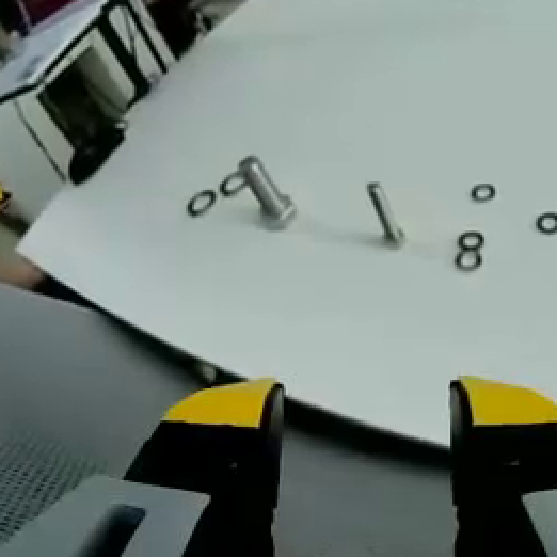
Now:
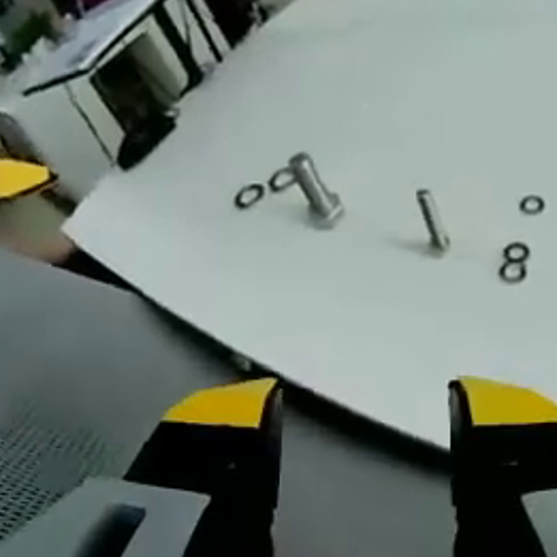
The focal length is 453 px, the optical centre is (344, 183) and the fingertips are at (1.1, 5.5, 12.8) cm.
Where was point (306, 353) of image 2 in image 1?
[266, 356]
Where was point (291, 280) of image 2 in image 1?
[247, 284]
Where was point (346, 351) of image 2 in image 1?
[307, 351]
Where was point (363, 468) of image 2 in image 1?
[334, 466]
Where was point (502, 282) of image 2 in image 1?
[458, 271]
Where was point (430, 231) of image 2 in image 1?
[383, 225]
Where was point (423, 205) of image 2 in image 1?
[375, 199]
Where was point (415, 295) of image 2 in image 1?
[370, 292]
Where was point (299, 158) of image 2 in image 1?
[249, 162]
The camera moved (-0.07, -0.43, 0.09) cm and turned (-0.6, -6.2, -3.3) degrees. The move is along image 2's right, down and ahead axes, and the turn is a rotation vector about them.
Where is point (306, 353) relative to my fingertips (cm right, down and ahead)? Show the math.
Same point in image 1: (266, 356)
Lens distortion: too large to triangulate
Depth ≈ 30.9 cm
Right of the camera ≈ -2.7 cm
Down from the camera ≈ 12.2 cm
Offset = (right, down, depth) - fingertips = (-2.7, 12.2, 30.9) - (1.1, 5.5, 12.8) = (-3.8, 6.7, 18.1) cm
Between the fingers? no
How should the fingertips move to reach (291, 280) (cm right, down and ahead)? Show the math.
Same point in image 1: (247, 284)
Lens distortion: small
Corrected for the turn = (247, 284) rotated by (0.6, 6.2, 3.3) degrees = (292, 273)
Shift in y = 273 - 280 = -7 px, too small to triangulate
Depth ≈ 36.6 cm
Right of the camera ≈ -4.4 cm
Down from the camera ≈ 8.0 cm
Offset = (right, down, depth) - fingertips = (-4.4, 8.0, 36.6) - (1.1, 5.5, 12.8) = (-5.5, 2.5, 23.8) cm
Between the fingers? no
